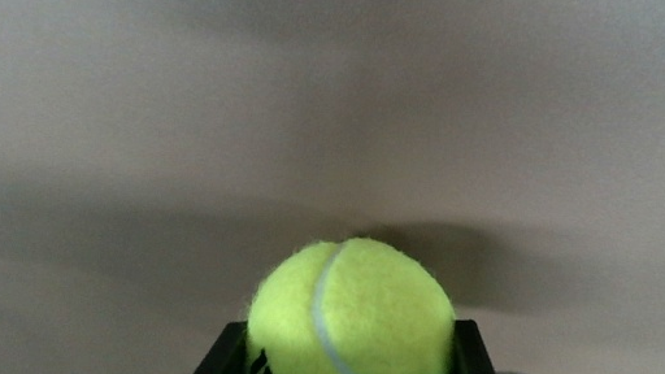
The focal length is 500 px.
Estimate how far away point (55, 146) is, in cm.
16.7
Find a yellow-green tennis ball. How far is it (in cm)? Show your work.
Position in the image: (351, 326)
Edges: (247, 354), (451, 354)
Size in pixels = 451 - 247 = 204 px
Real size ≈ 5.5 cm
Depth = focal length × real size / size in pixels = 500 × 5.5 / 204 = 13.5 cm
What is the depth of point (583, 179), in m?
0.139
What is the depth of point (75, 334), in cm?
20.5
